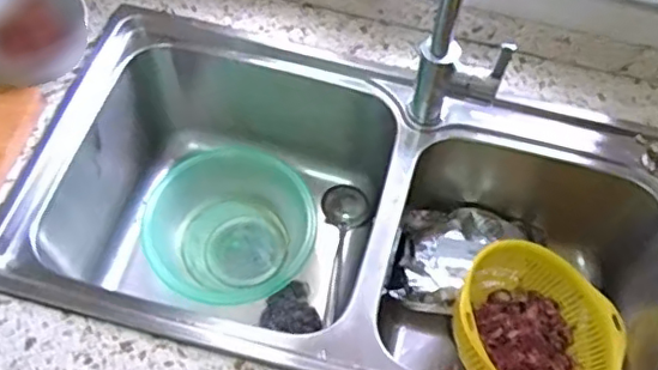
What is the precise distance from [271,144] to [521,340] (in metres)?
0.474

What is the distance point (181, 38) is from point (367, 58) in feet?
0.778

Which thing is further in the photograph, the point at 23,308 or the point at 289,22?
the point at 289,22

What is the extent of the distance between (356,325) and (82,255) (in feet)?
1.281

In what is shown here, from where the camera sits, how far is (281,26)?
889 millimetres

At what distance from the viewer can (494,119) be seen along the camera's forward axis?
83.0cm

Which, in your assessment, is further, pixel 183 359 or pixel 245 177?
pixel 245 177

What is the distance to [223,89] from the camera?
94.2 centimetres

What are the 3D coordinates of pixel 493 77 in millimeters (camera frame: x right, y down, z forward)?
(180, -118, 745)

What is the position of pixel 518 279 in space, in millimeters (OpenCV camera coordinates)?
(239, 119, 842)

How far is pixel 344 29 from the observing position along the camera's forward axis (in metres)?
0.894

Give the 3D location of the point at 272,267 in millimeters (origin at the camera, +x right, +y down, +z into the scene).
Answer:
(-77, 115, 939)

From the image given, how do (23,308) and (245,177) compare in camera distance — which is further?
(245,177)

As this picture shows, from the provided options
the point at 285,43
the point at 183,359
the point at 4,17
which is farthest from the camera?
the point at 285,43

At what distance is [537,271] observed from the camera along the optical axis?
0.843 m

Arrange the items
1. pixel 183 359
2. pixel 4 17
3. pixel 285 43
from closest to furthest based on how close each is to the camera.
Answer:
pixel 183 359 → pixel 4 17 → pixel 285 43

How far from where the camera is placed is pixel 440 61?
73.8 centimetres

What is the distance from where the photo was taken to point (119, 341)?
670mm

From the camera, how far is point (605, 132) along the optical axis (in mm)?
822

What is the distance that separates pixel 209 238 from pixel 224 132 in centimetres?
16.4

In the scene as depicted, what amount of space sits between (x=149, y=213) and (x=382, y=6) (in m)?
0.414

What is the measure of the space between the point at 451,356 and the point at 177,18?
0.560 metres

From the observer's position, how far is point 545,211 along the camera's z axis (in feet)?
3.211
